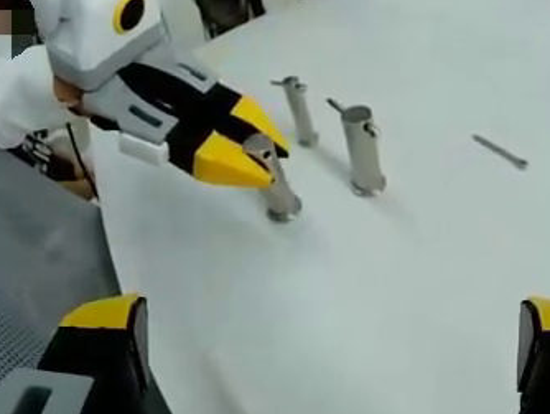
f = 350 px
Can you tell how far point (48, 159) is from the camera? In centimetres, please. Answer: 76.6 centimetres
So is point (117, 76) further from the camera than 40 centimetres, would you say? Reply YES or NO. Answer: NO
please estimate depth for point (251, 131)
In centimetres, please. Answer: 22.4 centimetres
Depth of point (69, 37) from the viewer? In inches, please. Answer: 6.4 inches
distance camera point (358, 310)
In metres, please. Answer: 0.192 metres
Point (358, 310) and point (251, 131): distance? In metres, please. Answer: 0.130 metres
